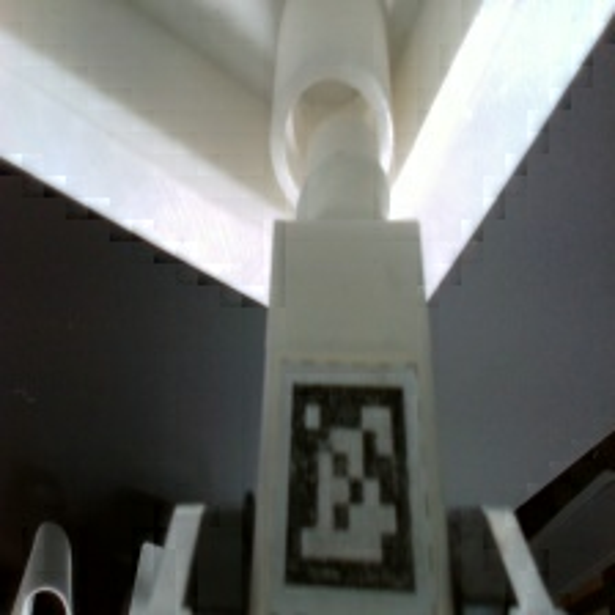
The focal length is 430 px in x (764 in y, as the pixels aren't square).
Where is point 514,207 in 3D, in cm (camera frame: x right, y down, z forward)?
(7.6, -2.0, 16.2)

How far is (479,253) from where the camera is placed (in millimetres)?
174

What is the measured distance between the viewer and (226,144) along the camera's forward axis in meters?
0.123

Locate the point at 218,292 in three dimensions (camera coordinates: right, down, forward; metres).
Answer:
(-0.041, -0.003, 0.192)

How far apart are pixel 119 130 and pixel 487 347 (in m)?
0.162

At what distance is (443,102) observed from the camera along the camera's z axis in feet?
0.347

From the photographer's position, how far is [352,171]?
0.091 meters

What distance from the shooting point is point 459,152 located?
0.368ft

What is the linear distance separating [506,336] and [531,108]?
4.10 inches

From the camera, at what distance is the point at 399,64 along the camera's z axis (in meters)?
0.128

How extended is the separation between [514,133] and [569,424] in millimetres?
157

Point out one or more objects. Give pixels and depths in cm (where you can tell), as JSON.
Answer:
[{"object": "panel", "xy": [138, 138], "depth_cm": 11.5}, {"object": "leg", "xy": [350, 358]}]

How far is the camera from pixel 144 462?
267 mm

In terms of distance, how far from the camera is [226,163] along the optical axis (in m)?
0.121

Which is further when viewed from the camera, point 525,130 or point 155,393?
point 155,393

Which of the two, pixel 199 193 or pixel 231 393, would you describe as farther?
pixel 231 393
